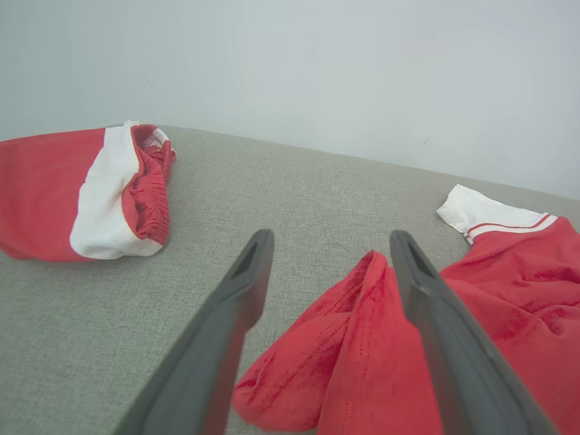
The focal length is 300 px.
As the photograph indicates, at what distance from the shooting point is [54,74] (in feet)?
2.029

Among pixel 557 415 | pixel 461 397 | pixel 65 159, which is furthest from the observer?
pixel 65 159

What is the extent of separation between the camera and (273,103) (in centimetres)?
60.8

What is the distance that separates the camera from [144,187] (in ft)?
0.815

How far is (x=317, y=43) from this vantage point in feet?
1.779

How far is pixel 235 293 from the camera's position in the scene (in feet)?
0.262

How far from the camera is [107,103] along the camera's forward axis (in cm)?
64.1

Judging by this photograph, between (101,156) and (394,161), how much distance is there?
1.782 ft

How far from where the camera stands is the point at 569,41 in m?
0.481

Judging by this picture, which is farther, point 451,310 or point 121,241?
point 121,241

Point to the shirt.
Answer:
[527, 302]

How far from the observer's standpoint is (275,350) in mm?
163

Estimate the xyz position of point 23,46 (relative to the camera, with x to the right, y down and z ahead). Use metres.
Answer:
(-0.515, -0.331, 0.596)

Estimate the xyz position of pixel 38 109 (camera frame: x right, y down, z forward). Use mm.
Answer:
(-533, -231, 659)

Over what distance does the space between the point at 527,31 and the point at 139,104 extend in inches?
30.13

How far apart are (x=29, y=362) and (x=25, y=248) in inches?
3.05

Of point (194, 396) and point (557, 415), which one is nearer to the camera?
point (194, 396)

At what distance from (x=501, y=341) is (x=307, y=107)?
539 millimetres
